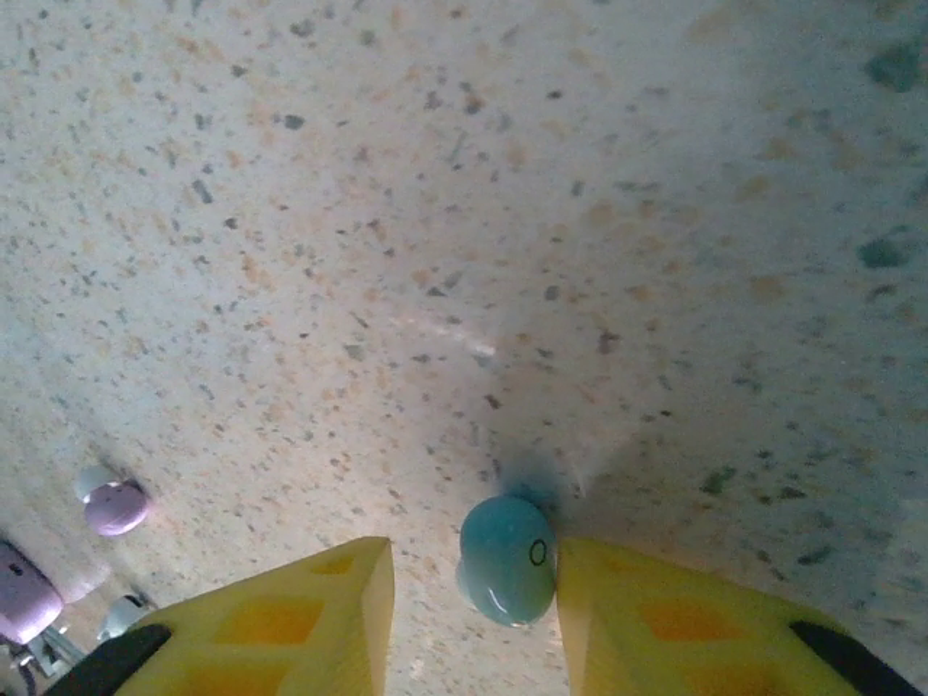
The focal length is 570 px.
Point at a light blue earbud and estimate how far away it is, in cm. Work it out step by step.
Position in the image: (508, 558)
Endpoints: (506, 493), (506, 625)
Size in pixels = 625 − 493 = 132 px
Physical size ≈ 2.1 cm
Depth = focal length × physical size / size in pixels = 570 × 2.1 / 132 = 9.1 cm
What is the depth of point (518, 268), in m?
0.078
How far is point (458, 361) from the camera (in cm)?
9.2
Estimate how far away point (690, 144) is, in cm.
6.1
